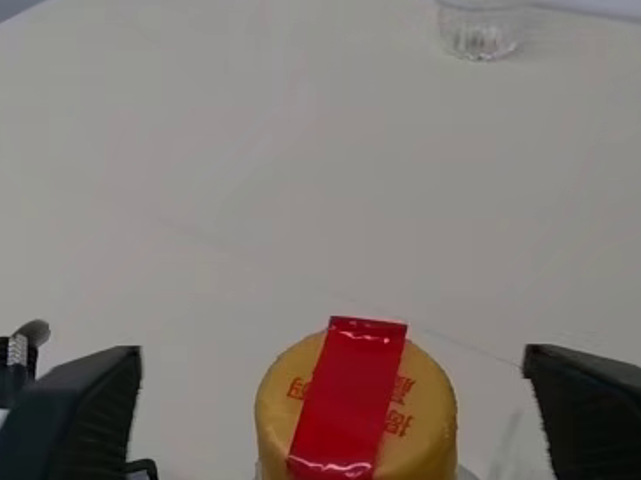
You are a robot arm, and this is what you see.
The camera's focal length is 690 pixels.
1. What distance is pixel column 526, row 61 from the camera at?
I'd say 54.2 centimetres.
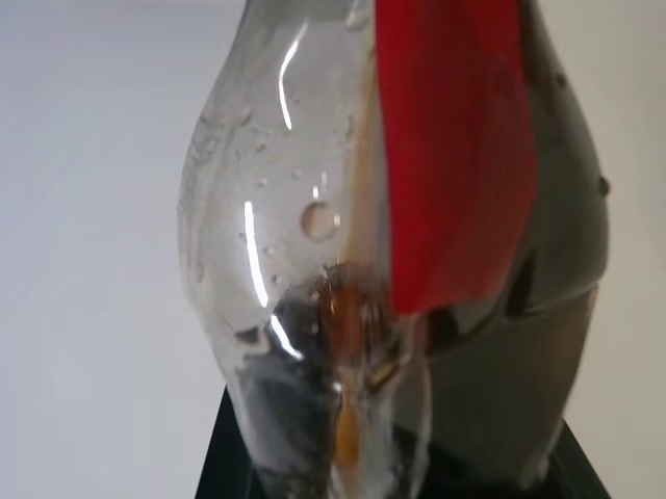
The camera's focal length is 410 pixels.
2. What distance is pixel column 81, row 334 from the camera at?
I'd say 30.8 centimetres.
